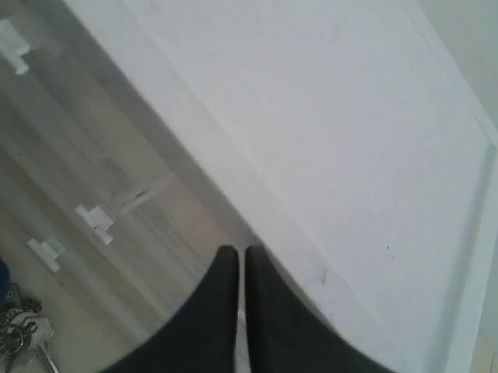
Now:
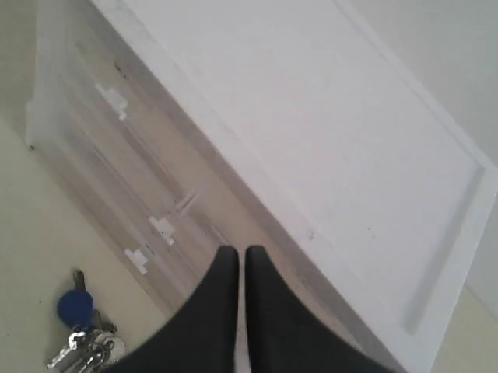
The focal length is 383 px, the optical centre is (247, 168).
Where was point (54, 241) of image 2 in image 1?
out of view
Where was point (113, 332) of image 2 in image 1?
[37, 311]
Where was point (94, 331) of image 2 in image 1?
[11, 310]
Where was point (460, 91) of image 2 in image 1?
[466, 50]
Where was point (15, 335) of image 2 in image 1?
out of view
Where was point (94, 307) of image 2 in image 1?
[11, 280]
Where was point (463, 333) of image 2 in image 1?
hidden
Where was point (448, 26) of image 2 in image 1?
out of view
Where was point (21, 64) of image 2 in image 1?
out of view
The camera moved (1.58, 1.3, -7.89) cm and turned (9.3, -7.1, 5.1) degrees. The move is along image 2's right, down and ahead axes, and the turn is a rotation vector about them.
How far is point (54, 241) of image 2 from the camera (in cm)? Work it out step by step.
Match in image 1: out of view, so can't triangulate
Estimated depth ~ 38.7 cm
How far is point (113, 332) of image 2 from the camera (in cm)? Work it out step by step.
Match in image 1: (37, 311)
Lens distortion: small
With the camera's turn undone = (37, 311) rotated by (-9.3, 7.1, -5.1) degrees = (98, 393)
Disparity in y = 393 - 332 = 61 px
Pixels from centre = 393 - 168 = 225 px
Depth = (focal length * move down - pixels from centre * move ahead) / disparity = (383 * 1.3 - 225 * (-7.89)) / 61 = (497.9 - (-1775.25)) / 61 = 2273.15 / 61 = 37.3 cm
